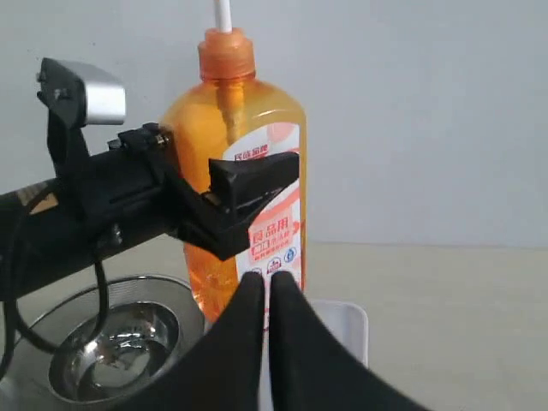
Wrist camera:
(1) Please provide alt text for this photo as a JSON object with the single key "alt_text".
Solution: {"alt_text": "A black robotic gripper at an orange labelled bottle, with a metal bowl and a white tray on a pale table."}
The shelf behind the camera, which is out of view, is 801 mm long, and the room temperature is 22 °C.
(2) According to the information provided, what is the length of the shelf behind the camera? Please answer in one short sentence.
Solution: The shelf behind the camera is 801 mm long.
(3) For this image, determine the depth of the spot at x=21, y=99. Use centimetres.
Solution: 71.3
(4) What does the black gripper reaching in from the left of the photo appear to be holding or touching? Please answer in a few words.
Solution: An orange bottle with a label
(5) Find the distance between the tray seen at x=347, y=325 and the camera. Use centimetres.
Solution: 53.2
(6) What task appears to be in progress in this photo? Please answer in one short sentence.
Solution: A robot appears to be handling an orange bottle above or beside a white tray.
